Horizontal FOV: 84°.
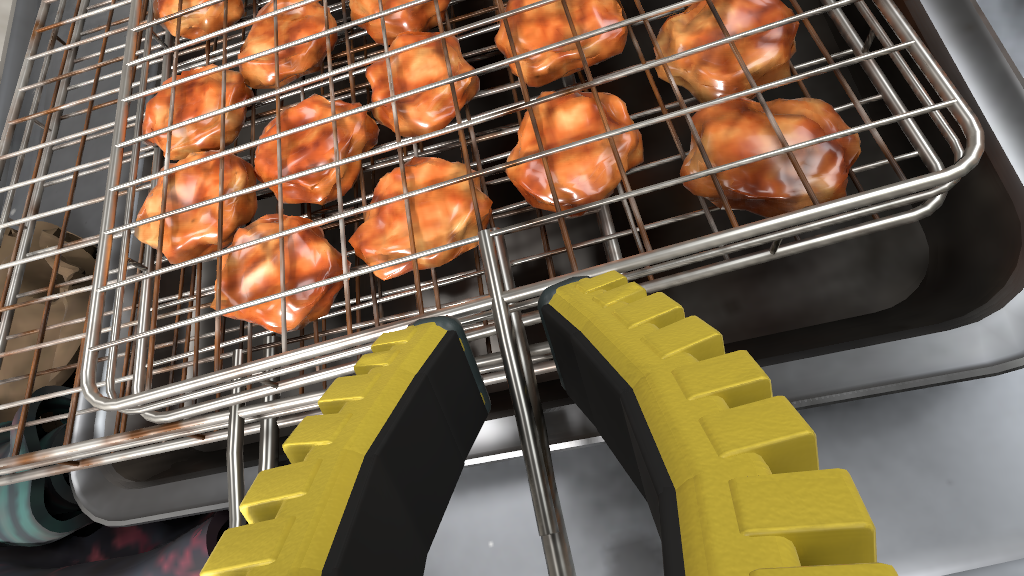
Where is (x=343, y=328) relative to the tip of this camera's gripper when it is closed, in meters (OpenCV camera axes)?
(-0.052, -0.004, 0.037)

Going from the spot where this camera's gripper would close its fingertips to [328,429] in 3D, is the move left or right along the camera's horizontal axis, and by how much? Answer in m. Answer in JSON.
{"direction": "left", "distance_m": 0.034}

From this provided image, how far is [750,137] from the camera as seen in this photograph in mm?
152

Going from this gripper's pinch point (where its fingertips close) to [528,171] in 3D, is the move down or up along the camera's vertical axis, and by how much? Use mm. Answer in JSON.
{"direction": "up", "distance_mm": 50}

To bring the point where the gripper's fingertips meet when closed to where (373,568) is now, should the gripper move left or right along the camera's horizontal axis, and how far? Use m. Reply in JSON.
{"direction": "left", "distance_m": 0.021}

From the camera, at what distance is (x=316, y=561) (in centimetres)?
8.0

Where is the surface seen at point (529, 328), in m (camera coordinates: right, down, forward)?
(0.006, 0.014, 0.202)

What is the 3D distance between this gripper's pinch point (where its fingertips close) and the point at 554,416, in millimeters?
32

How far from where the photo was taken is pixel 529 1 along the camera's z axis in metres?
0.190

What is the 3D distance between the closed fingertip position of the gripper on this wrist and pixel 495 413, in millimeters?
37

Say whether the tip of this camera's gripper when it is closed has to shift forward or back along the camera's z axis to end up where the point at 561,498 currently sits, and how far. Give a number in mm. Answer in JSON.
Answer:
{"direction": "forward", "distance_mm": 42}

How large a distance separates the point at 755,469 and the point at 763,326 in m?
0.116

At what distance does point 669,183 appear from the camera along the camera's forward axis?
0.484 ft

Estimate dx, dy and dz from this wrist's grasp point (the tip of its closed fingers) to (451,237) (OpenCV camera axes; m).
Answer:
(-0.017, -0.031, 0.022)

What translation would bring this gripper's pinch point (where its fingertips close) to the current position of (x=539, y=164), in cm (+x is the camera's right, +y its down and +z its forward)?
(0.7, -5.2, 2.4)

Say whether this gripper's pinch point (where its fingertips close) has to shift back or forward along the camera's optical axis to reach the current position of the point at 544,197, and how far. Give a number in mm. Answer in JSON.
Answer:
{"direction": "forward", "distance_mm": 23}

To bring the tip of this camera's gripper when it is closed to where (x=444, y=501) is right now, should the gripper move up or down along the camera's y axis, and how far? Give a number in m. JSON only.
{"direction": "down", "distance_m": 0.027}

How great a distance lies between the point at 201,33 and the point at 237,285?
13.0 centimetres

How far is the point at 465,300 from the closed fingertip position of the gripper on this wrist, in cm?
3.7

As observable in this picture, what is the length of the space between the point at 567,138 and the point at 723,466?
0.116 meters
